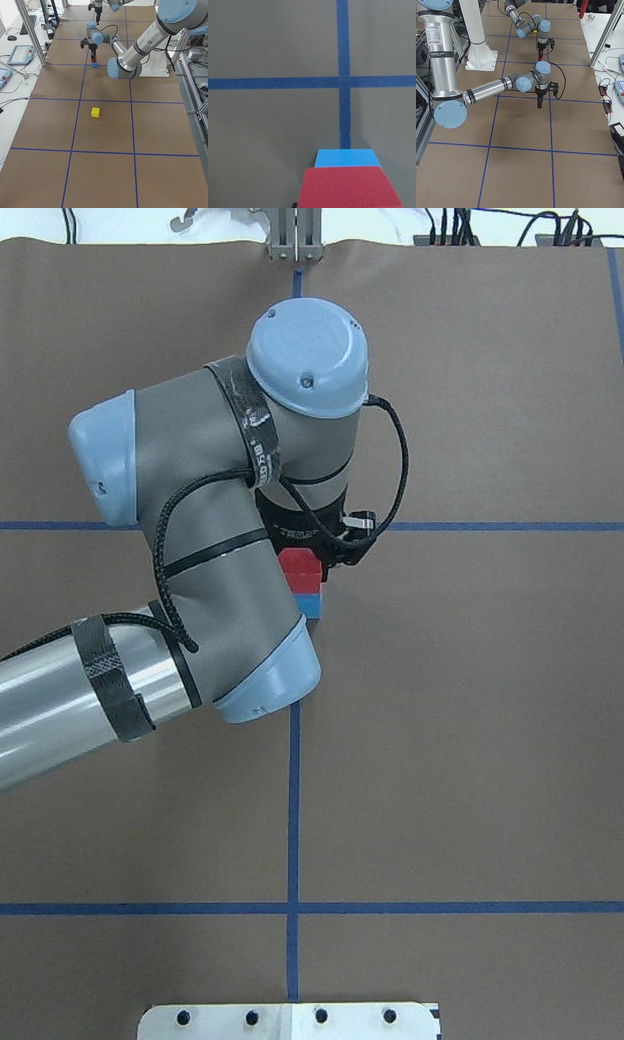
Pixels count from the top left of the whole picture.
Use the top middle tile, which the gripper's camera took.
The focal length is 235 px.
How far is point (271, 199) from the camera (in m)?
0.22
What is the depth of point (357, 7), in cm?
20.4
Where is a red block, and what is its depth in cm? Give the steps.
Position in the image: (349, 188)
Edge pixels: (301, 187), (392, 187)
Apparent span = 392 - 301 = 91 px
Physical span ~ 5.2 cm
Depth = focal length * physical span / apparent span = 235 * 5.2 / 91 = 13.4 cm
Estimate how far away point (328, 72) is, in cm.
20.8
